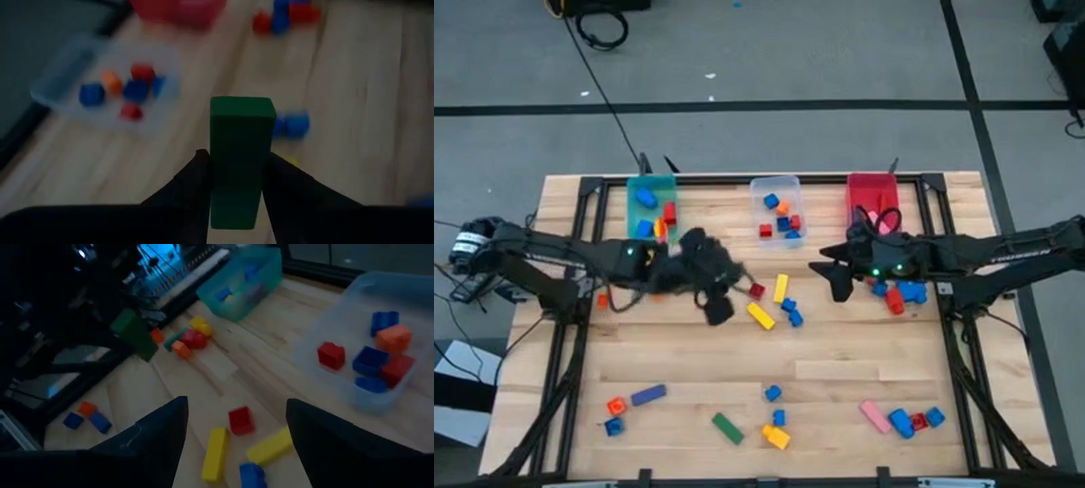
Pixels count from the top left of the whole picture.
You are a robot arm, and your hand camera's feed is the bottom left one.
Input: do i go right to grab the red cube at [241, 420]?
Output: Yep.
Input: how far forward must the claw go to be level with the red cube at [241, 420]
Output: Something like 17.9 centimetres.
